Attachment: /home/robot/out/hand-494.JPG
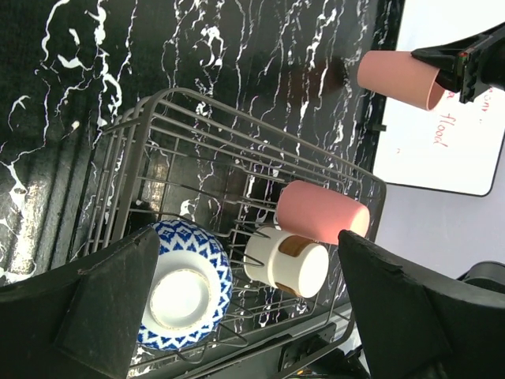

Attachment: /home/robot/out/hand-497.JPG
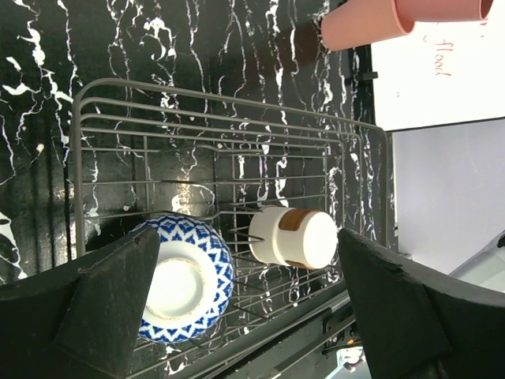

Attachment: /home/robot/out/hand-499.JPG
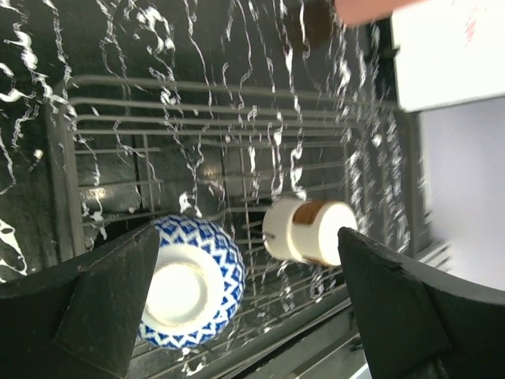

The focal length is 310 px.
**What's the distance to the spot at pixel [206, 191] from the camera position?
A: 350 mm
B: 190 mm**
A

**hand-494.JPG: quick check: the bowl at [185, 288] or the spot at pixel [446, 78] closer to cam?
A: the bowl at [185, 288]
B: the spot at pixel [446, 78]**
A

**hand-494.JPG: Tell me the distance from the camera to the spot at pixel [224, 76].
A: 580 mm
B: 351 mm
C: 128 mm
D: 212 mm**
B

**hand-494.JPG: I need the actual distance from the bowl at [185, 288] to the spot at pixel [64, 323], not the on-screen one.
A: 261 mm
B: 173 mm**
B

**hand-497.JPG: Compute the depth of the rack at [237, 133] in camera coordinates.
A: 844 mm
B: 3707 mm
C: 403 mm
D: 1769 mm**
C

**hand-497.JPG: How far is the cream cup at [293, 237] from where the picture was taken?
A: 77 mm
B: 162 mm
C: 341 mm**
C

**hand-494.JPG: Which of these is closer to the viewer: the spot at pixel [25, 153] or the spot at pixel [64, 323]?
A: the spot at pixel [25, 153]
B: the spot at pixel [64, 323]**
B

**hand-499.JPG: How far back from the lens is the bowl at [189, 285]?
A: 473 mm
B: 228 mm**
B

